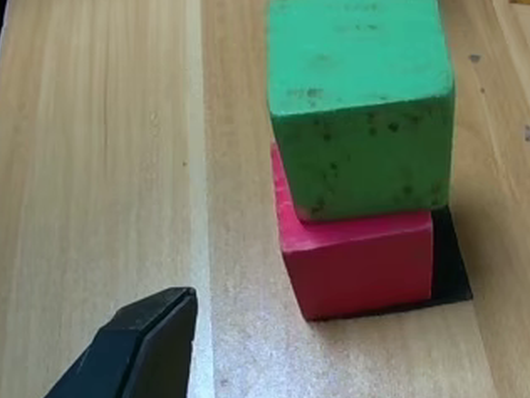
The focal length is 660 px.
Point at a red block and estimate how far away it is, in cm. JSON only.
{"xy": [359, 264], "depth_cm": 17.6}
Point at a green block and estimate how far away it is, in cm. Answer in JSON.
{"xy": [359, 62], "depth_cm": 14.2}
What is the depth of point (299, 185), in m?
0.157
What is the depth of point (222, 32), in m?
0.272
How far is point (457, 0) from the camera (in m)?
0.266
